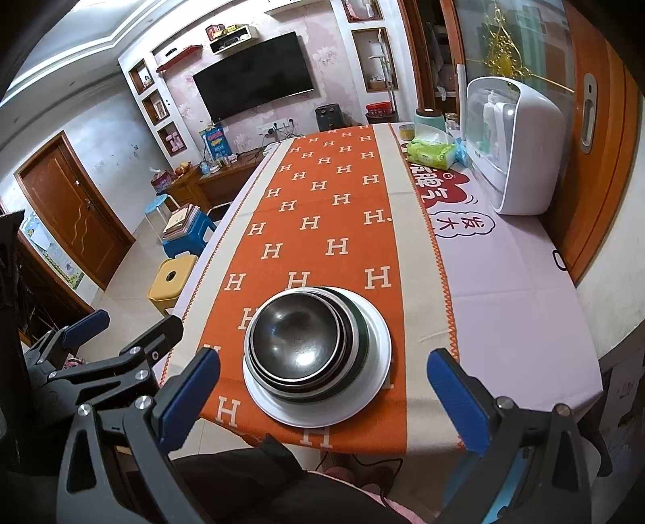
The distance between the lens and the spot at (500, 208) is 42.0 centimetres.
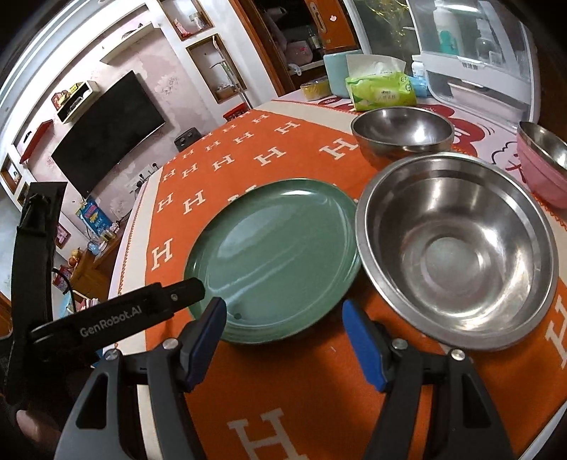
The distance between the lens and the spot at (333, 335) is 13.6 centimetres.
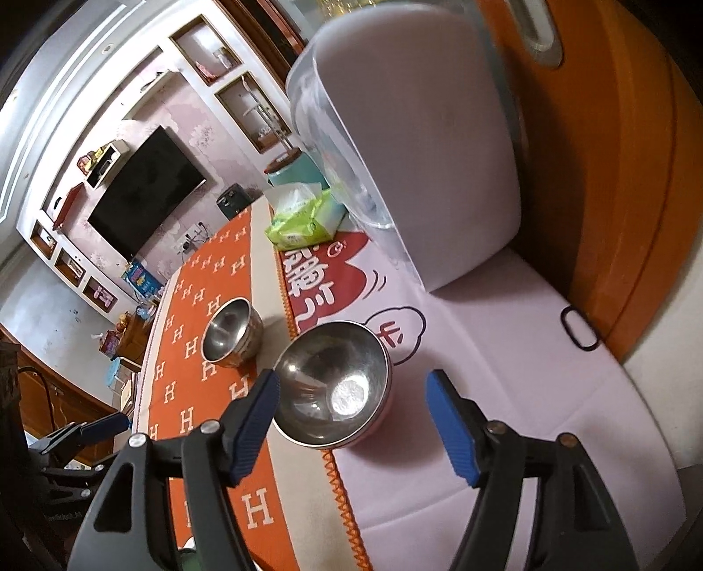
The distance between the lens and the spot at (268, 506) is 23.0 centimetres.
